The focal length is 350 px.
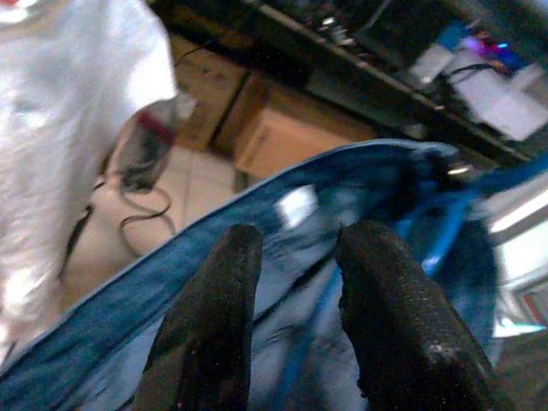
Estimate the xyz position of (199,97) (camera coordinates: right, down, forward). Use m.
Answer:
(-0.237, -0.330, 1.094)

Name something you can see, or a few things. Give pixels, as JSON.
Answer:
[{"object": "jeans", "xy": [282, 258]}]

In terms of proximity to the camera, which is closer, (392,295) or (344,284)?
(392,295)

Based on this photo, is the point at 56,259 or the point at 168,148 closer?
the point at 168,148

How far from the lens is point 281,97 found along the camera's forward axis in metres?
0.98

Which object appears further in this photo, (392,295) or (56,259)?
(56,259)

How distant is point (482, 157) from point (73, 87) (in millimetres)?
1048

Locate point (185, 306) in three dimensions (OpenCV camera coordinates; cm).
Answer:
(-1.7, 2.0, 6.6)

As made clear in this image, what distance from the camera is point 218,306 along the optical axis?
2.54 inches

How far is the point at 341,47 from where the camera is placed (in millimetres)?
767

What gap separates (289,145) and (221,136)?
1.190 feet

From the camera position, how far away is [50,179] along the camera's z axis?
0.38 meters

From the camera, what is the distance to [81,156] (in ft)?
1.24

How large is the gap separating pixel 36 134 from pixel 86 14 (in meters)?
0.13

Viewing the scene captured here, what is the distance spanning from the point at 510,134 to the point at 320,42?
0.60 metres

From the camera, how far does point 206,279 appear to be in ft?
0.23

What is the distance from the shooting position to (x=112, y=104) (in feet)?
1.13

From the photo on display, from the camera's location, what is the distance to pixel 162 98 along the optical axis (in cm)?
33.5
